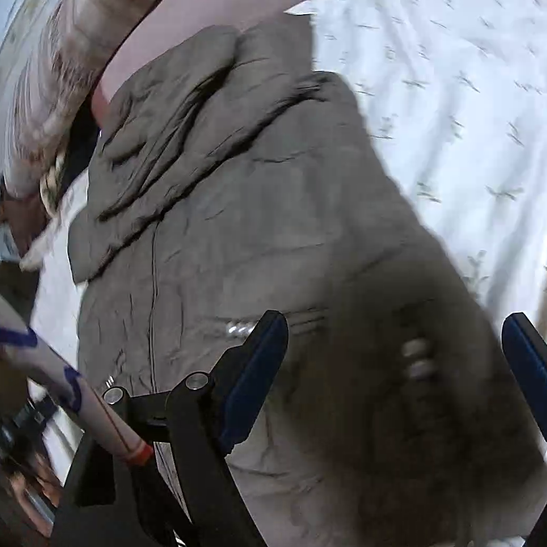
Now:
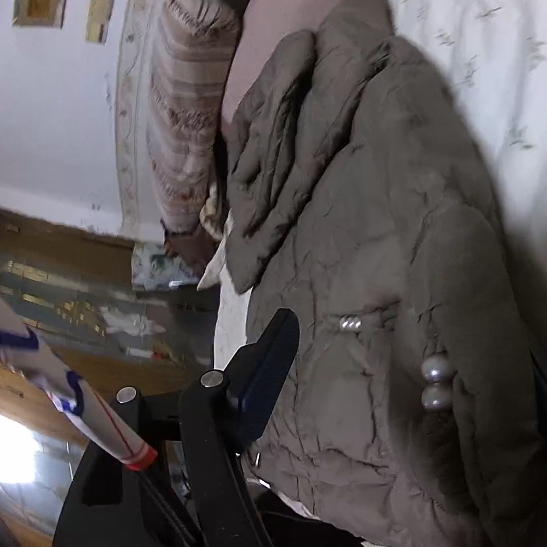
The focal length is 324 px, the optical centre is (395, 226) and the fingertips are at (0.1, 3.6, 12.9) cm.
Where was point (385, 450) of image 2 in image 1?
[284, 456]
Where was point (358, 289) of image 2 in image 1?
[257, 296]
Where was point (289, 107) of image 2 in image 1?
[197, 97]
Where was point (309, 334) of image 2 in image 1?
[175, 338]
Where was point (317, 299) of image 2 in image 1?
[187, 302]
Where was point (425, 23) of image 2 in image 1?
[348, 68]
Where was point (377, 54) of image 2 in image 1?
[308, 81]
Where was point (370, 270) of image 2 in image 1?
[278, 278]
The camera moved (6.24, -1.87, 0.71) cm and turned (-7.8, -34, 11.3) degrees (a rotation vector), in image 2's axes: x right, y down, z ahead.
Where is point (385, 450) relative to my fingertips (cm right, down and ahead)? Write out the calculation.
In image 1: (284, 456)
Lens distortion: too large to triangulate
Depth by eye: about 15.2 cm
Right of the camera: about -0.6 cm
Down from the camera: about 12.8 cm
From the fingertips = (right, down, depth) - fingertips = (-0.6, 12.8, 15.2) - (0.1, 3.6, 12.9) = (-0.7, 9.2, 2.3) cm
Between the fingers? no
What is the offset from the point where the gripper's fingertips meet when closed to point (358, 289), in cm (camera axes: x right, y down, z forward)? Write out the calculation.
In image 1: (257, 296)
Lens distortion: too large to triangulate
Depth by eye: about 19.8 cm
Right of the camera = (x - centre x) * depth / focal length = (358 - 395) * 19.8 / 324 = -2.3 cm
Down from the camera = (y - centre y) * depth / focal length = (289 - 226) * 19.8 / 324 = 3.9 cm
From the fingertips = (right, down, depth) - fingertips = (-2.3, 3.9, 19.8) - (0.1, 3.6, 12.9) = (-2.4, 0.3, 6.9) cm
Between the fingers? no
